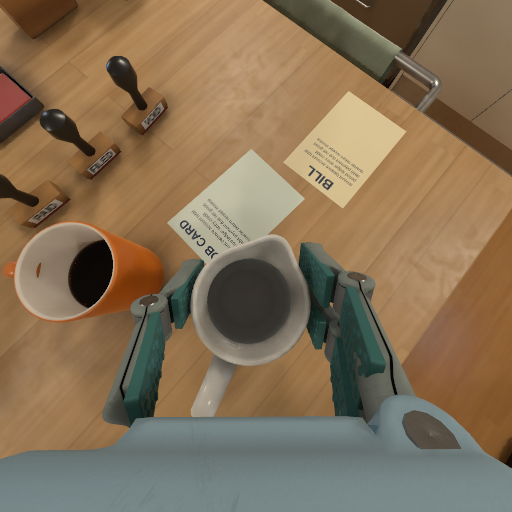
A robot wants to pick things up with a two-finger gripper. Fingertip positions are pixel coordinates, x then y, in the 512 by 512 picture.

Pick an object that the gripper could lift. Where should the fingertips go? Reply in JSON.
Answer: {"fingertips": [[47, 144], [100, 130]]}

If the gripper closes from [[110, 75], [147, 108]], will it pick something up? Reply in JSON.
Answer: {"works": true}

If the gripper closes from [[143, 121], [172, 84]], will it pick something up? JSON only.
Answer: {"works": false, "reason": "misses"}

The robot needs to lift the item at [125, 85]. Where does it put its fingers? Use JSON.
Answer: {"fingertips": [[118, 108], [143, 70]]}

